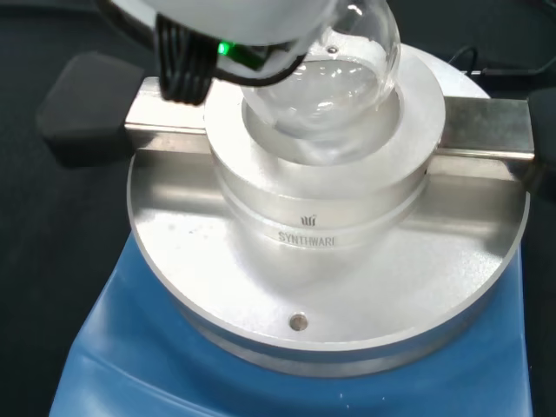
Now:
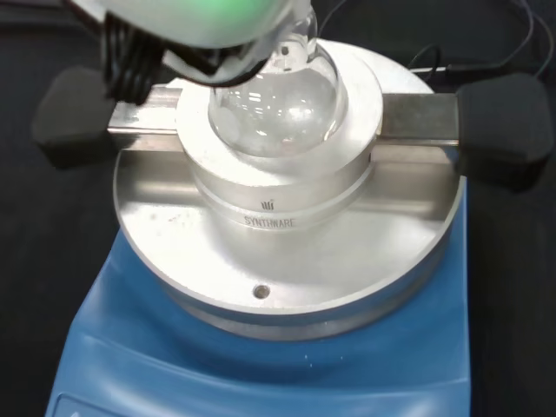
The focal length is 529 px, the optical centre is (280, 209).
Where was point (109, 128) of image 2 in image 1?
[126, 124]
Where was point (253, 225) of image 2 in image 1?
[288, 242]
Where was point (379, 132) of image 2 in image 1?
[440, 141]
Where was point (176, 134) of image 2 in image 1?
[205, 134]
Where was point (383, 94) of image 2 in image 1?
[444, 97]
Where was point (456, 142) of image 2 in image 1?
[531, 155]
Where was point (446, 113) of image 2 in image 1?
[519, 122]
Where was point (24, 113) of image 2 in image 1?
[25, 102]
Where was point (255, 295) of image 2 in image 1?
[291, 326]
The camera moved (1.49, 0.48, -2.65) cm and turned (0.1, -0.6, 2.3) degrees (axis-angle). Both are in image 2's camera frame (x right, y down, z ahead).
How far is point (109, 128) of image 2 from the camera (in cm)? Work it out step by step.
In image 1: (126, 124)
Lens distortion: small
Without the rotation = (126, 124) rotated by (-0.1, 0.6, -2.3) degrees = (129, 131)
Shift in x = 129 - 109 = 20 px
Pixels from centre = 129 - 280 = -151 px
Depth = (focal length × move right - pixels from centre × move ahead) / shift = (529 × 1.49 - (-151) × (-2.65)) / 20 = (788.21 - 400.15) / 20 = 388.06 / 20 = 19.4 cm
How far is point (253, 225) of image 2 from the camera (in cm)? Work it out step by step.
In image 1: (288, 242)
Lens distortion: small
Without the rotation = (288, 242) rotated by (-0.1, 0.6, -2.3) degrees = (295, 242)
Shift in x = 295 - 253 = 42 px
Pixels from centre = 295 - 280 = 15 px
Depth = (focal length × move right - pixels from centre × move ahead) / shift = (529 × 1.49 - 15 × (-2.65)) / 42 = (788.21 - (-39.75)) / 42 = 827.96 / 42 = 19.7 cm
